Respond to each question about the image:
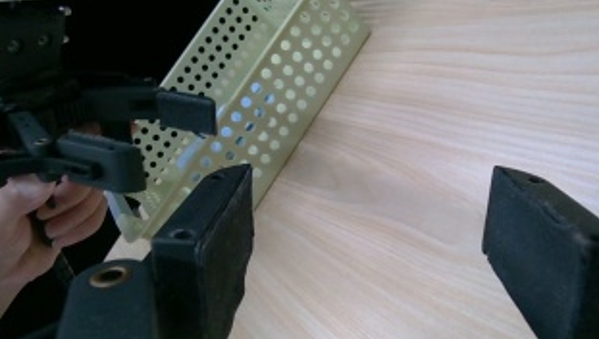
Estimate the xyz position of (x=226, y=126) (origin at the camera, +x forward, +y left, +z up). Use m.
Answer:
(0.350, 0.060, 0.036)

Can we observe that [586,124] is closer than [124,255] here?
Yes

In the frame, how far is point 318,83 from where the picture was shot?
15.33 inches

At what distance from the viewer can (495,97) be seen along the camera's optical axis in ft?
0.87

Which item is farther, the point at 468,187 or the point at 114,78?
the point at 114,78

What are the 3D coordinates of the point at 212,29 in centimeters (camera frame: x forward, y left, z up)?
(52.7, 10.7, 17.4)

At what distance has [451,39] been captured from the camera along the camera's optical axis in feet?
1.05

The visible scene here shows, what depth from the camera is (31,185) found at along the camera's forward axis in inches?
9.06

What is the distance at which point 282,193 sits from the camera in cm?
37.8

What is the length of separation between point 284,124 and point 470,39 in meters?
0.17

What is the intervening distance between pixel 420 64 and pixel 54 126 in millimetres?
260

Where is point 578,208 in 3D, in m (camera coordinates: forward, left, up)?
(0.073, -0.051, -0.007)

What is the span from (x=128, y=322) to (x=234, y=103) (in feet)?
0.98

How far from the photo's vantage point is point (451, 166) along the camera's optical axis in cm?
26.4

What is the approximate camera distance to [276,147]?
0.39m

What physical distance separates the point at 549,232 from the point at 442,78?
25.8cm

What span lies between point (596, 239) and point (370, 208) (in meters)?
0.23

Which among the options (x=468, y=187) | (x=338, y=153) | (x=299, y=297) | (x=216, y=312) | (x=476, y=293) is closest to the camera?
(x=216, y=312)

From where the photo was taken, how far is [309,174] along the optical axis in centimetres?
36.5

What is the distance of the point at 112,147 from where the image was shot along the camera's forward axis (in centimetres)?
19.7

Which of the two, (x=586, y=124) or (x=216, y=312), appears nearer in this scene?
(x=216, y=312)

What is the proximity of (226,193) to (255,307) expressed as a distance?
0.27 metres

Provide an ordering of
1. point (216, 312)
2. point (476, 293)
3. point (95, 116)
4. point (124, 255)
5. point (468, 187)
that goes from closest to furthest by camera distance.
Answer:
point (216, 312)
point (476, 293)
point (468, 187)
point (95, 116)
point (124, 255)
